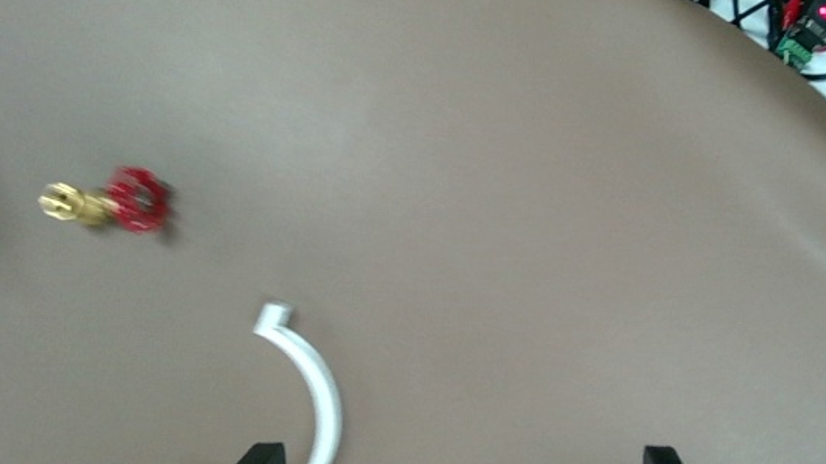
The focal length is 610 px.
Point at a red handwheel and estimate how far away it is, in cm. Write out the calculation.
Pixel: (139, 196)
Edges: (136, 168), (136, 232)
Apparent size = 232 - 168 = 64 px
True size ≈ 4.9 cm
Distance from the camera = focal length · true size / apparent size = 610 · 4.9 / 64 = 46.7 cm
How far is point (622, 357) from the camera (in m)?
0.494
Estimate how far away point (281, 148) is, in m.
0.496
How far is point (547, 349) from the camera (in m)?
0.492
